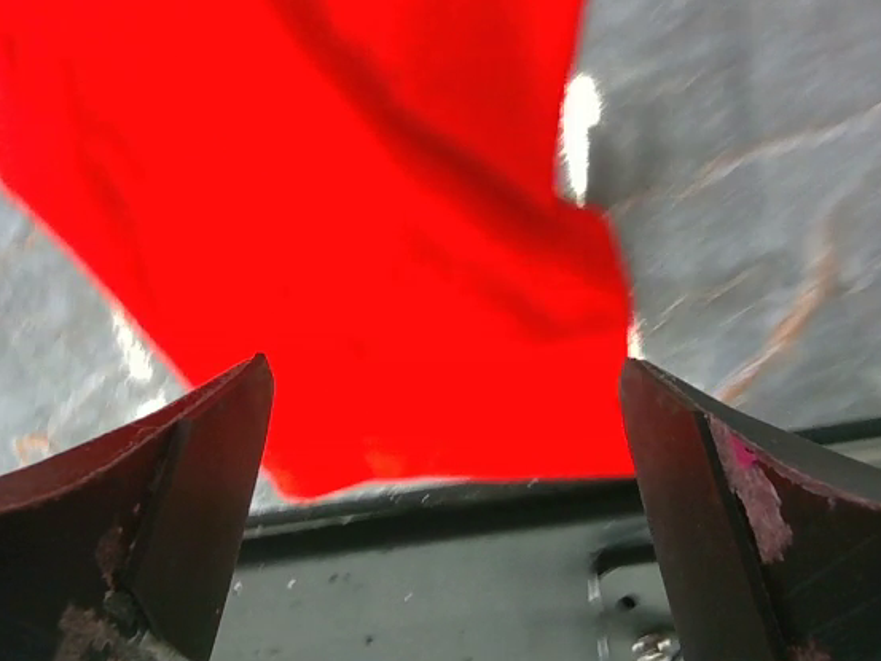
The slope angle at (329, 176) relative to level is 0°.
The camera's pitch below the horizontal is 67°.
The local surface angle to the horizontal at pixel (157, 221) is 1°.
